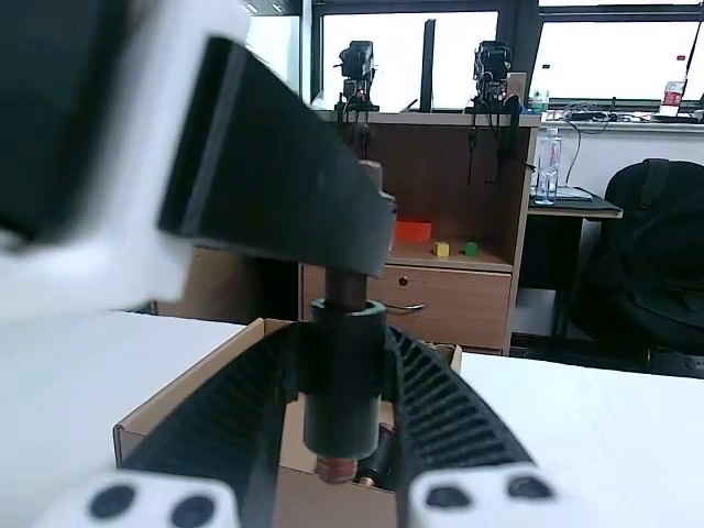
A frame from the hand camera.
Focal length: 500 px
Out of point (551, 56) and point (425, 238), the one further from the camera is point (551, 56).
In this image, the depth of point (208, 409) is roughly 10 cm.
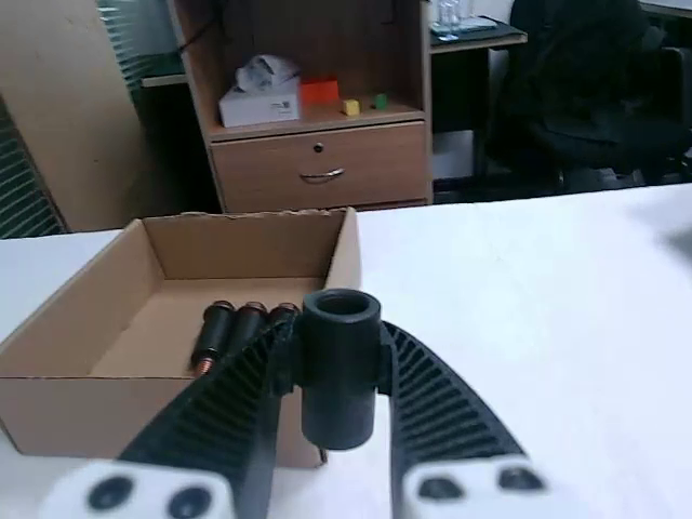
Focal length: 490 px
Out of point (562, 469) and point (237, 84), the one further from the camera is point (237, 84).
In this image, the depth of point (121, 134) is roughly 102 cm.
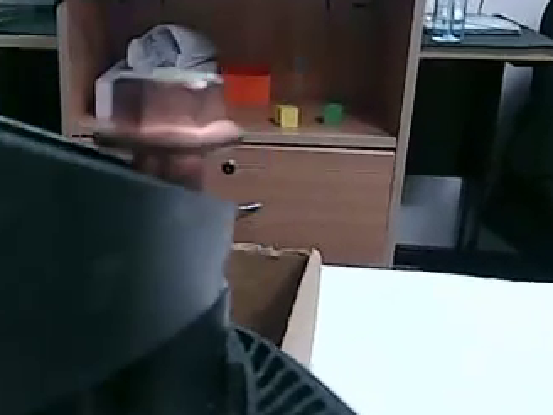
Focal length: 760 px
Out of point (395, 83) and point (17, 29), the one further from the camera is point (17, 29).
In this image, the depth of point (208, 388) is roughly 12 cm.
